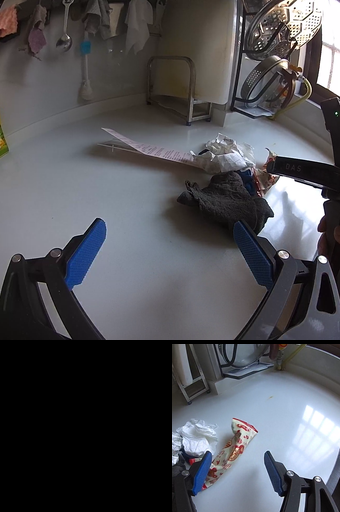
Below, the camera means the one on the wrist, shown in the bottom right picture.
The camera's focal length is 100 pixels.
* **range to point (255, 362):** 29 centimeters
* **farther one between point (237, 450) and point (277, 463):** point (237, 450)
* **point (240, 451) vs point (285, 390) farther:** point (285, 390)
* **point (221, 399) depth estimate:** 25 centimeters
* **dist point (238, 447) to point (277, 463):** 6 centimeters
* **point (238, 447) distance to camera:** 13 centimeters
